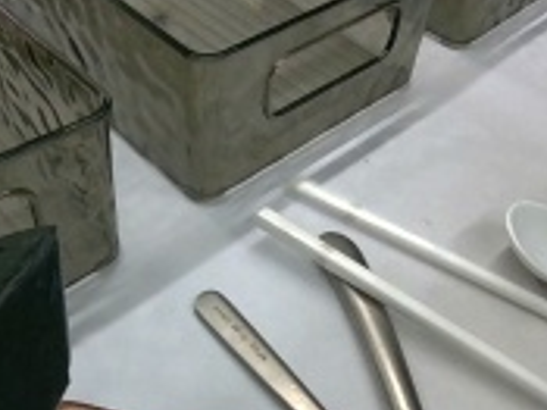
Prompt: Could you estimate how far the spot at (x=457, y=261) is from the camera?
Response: 29 centimeters.

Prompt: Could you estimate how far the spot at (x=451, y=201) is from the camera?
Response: 31 centimeters.

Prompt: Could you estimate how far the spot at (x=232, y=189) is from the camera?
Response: 30 centimeters.

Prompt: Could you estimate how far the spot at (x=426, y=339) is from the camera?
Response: 26 centimeters.

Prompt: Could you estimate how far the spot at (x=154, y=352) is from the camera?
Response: 25 centimeters.

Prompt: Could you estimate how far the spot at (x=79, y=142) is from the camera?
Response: 22 centimeters.

